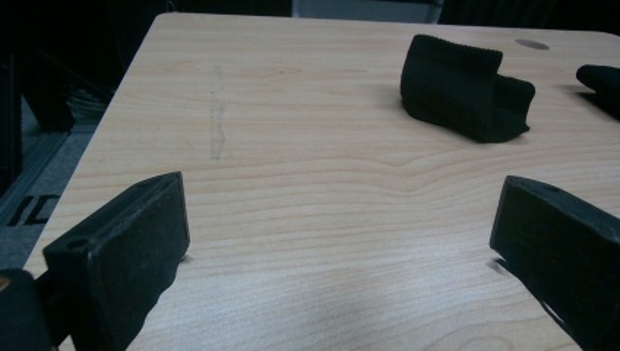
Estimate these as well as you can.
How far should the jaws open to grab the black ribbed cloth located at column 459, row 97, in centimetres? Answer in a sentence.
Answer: In reality, the black ribbed cloth located at column 459, row 97 is 6.6cm wide.
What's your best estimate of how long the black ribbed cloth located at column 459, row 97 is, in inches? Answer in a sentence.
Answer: The object referred to as the black ribbed cloth located at column 459, row 97 is roughly 4.2in long.
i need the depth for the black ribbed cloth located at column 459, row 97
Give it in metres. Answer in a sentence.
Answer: The distance between the lens and the black ribbed cloth located at column 459, row 97 is 0.246m.
